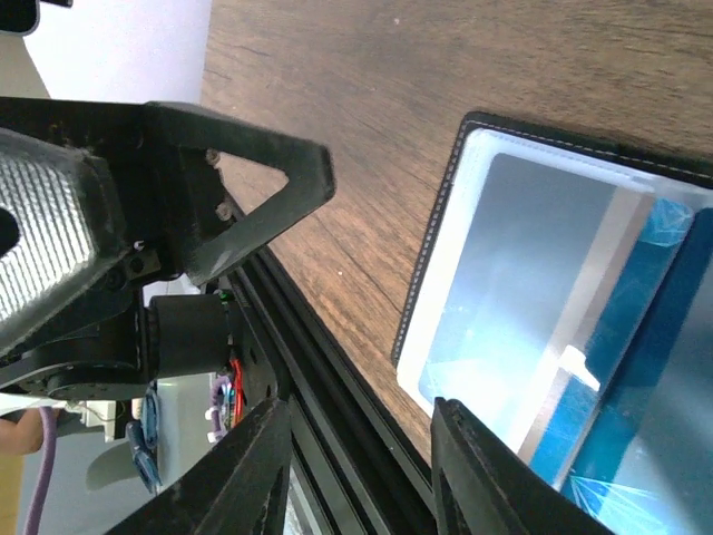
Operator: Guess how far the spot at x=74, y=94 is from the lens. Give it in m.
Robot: 0.474 m
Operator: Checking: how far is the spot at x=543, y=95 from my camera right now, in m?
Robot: 0.129 m
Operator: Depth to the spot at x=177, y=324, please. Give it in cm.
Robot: 31.0 cm
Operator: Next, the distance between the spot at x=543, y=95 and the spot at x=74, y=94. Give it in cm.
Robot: 52.2 cm
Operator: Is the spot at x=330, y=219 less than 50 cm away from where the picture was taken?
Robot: yep
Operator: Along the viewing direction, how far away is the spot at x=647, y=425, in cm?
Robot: 9.6 cm
